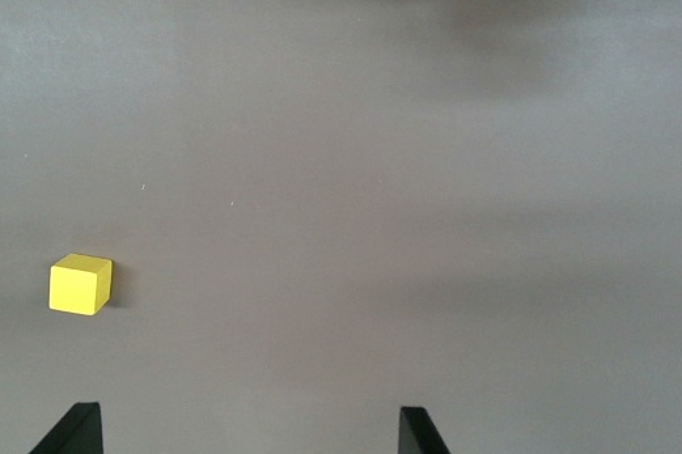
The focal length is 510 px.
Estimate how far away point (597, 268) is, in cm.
57.8
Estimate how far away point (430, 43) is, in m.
0.52
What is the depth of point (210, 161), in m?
0.55
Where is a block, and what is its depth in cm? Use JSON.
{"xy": [80, 278], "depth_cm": 53.0}
